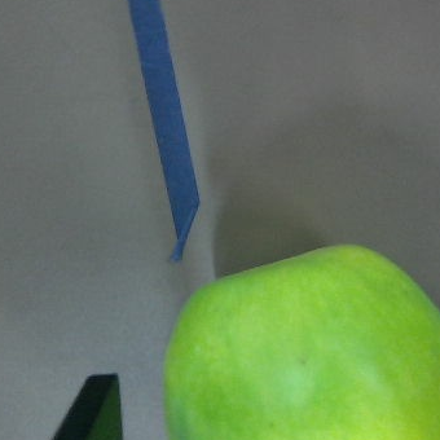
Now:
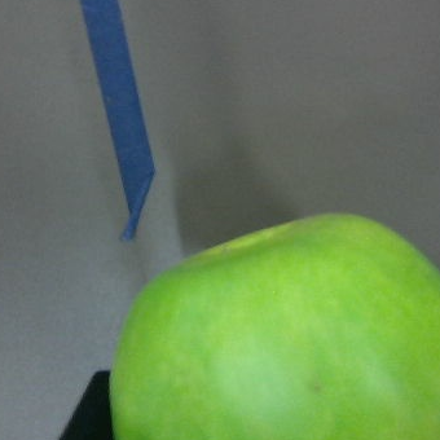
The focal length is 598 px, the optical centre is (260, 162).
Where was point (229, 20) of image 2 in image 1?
[267, 72]
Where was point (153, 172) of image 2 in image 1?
[198, 203]
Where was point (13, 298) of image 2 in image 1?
[73, 313]
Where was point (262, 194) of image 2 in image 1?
[293, 222]
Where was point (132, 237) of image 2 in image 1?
[179, 259]
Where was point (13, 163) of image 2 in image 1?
[78, 195]
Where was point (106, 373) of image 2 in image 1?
on the gripper
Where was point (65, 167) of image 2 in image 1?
[122, 198]
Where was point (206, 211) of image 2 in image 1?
[244, 237]
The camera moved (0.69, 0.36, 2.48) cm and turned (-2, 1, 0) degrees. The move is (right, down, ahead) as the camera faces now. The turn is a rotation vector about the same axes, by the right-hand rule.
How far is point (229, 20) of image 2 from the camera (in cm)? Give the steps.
Same point in image 1: (267, 72)
Lens distortion: small
Without the rotation = (267, 72) rotated by (2, -1, 0) degrees = (257, 51)
Disparity in y = 51 − 20 = 31 px
Pixels from centre = 51 − 162 = -111 px
Depth = (focal length × move down − pixels from centre × move ahead) / disparity = (598 × 0.36 − (-111) × 2.48) / 31 = (215.28 − (-275.28)) / 31 = 490.56 / 31 = 15.8 cm
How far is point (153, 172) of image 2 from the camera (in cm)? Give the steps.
Same point in image 1: (198, 203)
Lens distortion: small
Without the rotation = (198, 203) rotated by (2, -1, 0) degrees = (188, 182)
Disparity in x = 188 − 153 = 35 px
Pixels from centre = 188 − 260 = -72 px
Depth = (focal length × move right − pixels from centre × move ahead) / disparity = (598 × 0.69 − (-72) × 2.48) / 35 = (412.62 − (-178.56)) / 35 = 591.18 / 35 = 16.9 cm
